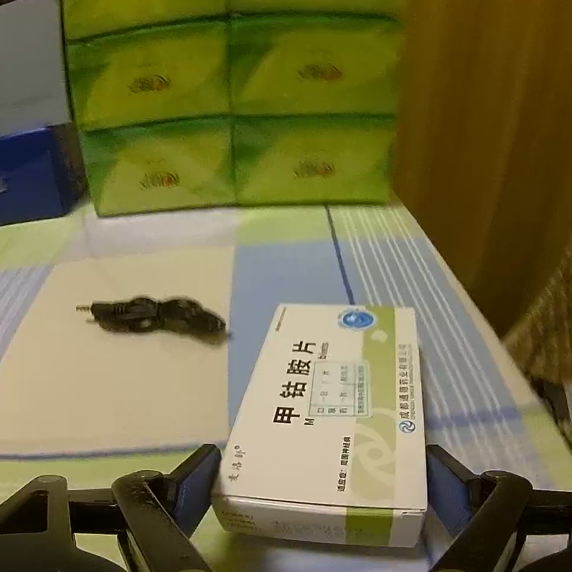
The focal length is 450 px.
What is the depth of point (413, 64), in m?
0.491
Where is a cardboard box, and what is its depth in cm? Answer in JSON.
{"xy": [323, 456], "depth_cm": 13.0}
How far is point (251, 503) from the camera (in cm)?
11.8
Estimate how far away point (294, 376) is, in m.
0.156
